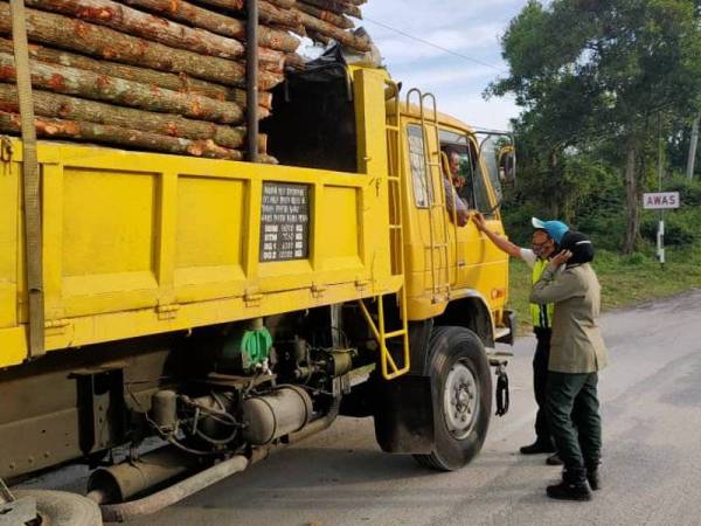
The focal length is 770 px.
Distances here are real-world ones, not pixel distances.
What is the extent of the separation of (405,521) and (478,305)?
6.19ft

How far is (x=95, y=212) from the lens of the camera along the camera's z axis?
2.84 meters

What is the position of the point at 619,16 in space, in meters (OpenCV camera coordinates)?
(7.43, -6.79, 21.16)

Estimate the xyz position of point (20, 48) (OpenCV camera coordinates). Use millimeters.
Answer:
(-1120, -727, 2602)

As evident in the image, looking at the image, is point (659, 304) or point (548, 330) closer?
point (548, 330)

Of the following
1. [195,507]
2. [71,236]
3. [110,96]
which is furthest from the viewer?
[195,507]

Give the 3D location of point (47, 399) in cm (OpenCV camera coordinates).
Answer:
(-126, 56, 318)

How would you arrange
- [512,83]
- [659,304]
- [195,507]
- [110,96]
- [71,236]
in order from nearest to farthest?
[71,236]
[110,96]
[195,507]
[659,304]
[512,83]

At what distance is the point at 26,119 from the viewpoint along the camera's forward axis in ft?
8.44

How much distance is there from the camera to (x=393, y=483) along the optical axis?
197 inches

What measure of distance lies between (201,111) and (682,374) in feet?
20.5

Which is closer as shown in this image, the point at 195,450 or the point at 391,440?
the point at 195,450

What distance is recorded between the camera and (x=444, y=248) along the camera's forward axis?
514cm

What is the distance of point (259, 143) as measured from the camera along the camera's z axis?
166 inches

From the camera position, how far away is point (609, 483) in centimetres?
486

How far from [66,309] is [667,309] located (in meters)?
13.7

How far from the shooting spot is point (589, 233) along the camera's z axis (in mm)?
26688

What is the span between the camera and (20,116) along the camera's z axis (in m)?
2.71

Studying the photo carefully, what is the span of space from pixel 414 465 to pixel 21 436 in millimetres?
2971

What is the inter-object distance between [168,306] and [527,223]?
25.1 meters

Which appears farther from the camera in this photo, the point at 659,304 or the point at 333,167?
the point at 659,304

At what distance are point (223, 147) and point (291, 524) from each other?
7.02 ft

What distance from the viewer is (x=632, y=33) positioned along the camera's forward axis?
21.3 m
